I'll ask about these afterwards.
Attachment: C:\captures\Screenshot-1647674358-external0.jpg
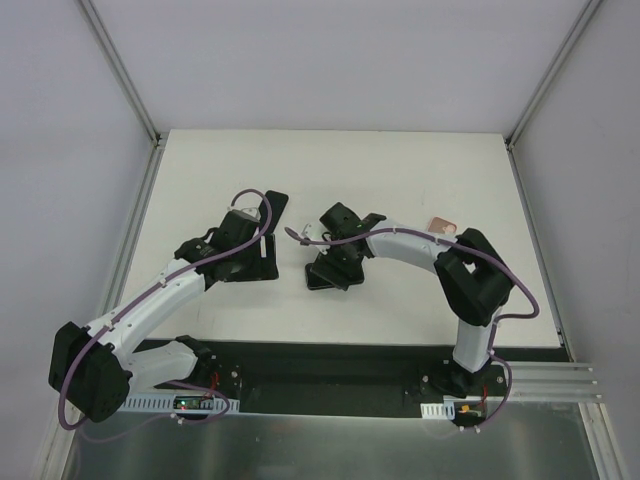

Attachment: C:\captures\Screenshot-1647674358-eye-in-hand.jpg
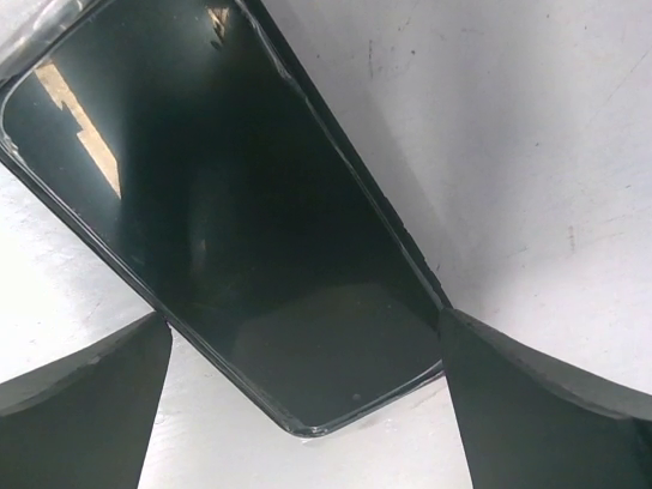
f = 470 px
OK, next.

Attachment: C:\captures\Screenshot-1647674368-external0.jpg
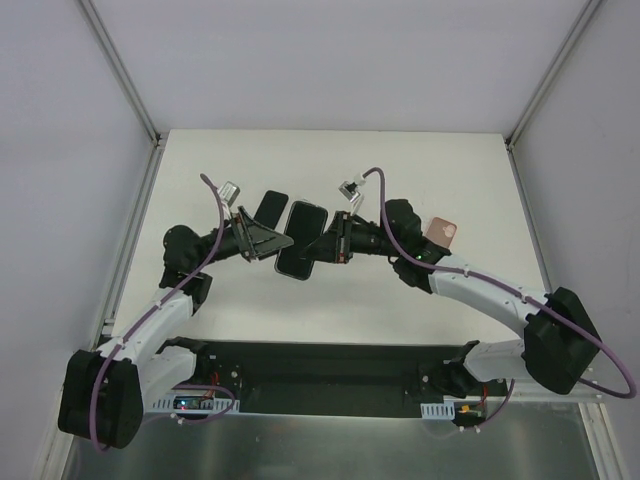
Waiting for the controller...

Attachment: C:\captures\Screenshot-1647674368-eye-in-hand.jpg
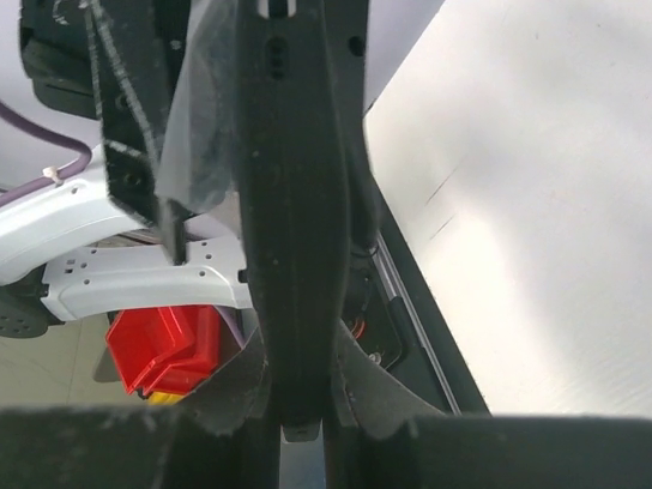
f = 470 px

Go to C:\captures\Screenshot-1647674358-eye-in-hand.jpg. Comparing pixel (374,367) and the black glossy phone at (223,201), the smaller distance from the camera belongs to the black glossy phone at (223,201).
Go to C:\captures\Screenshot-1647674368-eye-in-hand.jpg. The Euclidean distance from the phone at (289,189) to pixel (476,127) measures 432 mm.
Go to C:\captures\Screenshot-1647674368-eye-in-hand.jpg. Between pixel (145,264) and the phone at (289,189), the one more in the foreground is the phone at (289,189).
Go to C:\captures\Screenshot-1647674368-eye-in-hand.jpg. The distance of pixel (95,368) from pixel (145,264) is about 2263 mm.
